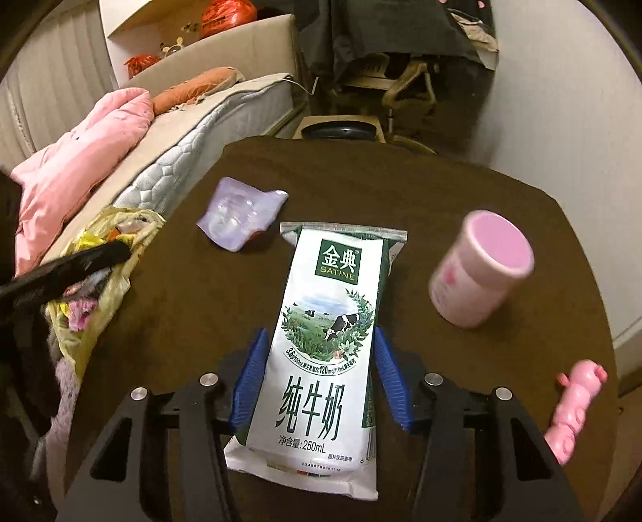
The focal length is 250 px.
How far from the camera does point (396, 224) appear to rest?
0.213 metres

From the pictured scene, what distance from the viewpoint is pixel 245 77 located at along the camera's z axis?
914 mm

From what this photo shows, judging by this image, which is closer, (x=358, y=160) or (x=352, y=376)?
(x=352, y=376)

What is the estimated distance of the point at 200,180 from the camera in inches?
10.97

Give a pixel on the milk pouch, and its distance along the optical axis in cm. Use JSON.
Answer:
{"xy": [321, 361], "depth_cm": 10.7}

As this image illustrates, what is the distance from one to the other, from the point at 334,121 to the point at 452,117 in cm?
85.9

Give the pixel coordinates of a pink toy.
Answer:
(578, 405)

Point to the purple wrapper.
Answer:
(240,217)

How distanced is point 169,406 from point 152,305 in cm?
14.1

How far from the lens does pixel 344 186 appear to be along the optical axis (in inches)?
9.75

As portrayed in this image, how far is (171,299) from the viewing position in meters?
0.173

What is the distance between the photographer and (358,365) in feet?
0.349

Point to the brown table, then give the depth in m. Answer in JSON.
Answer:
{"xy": [441, 192], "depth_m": 0.243}

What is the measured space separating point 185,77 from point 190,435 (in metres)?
1.615

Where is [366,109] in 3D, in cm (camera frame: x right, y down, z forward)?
(25.6, -90.3, 117.6)

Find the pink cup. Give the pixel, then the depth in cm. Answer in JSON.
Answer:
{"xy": [482, 270], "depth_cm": 11.6}

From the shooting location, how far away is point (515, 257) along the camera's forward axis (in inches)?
4.30

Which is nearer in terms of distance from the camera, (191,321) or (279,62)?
(191,321)

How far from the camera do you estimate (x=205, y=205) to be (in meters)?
0.242

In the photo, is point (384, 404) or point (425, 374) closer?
point (425, 374)

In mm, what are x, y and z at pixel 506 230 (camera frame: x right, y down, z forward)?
(115, -24, 121)

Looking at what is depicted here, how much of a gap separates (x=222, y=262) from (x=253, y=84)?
3.065ft
